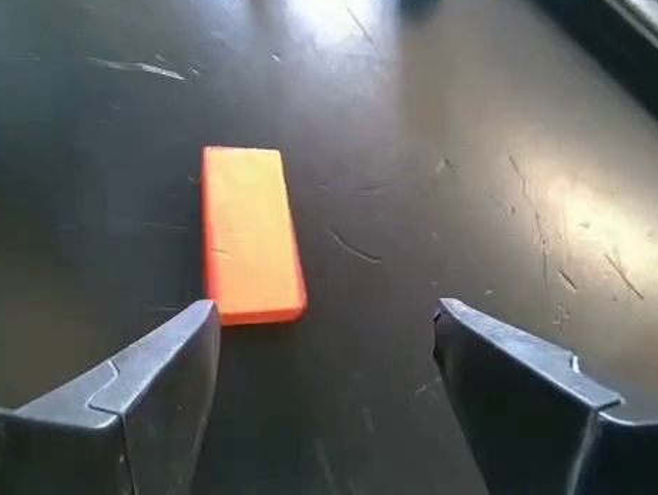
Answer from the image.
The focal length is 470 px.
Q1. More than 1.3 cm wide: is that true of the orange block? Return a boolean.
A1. true

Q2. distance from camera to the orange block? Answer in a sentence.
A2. Relative to the camera, the orange block sits at a depth of 15.0 cm.

